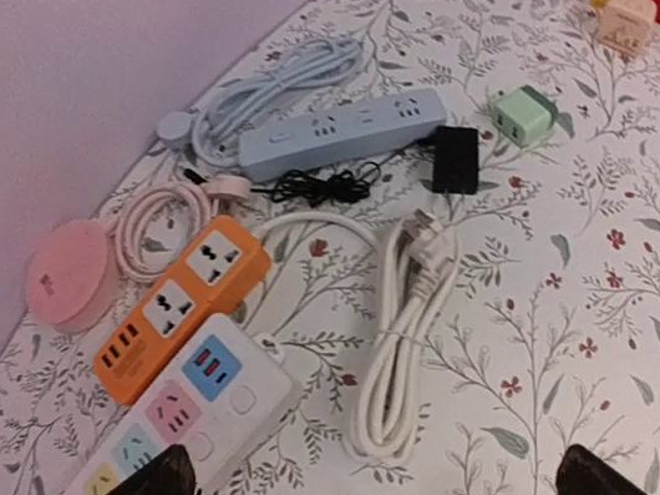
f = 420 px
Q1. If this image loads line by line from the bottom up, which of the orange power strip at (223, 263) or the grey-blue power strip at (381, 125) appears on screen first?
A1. the orange power strip

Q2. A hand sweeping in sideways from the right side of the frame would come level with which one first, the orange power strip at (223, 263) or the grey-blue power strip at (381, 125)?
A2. the grey-blue power strip

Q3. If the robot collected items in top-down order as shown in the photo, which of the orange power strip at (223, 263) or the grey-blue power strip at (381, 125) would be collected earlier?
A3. the grey-blue power strip

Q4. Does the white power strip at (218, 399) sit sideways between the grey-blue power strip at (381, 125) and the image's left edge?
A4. yes

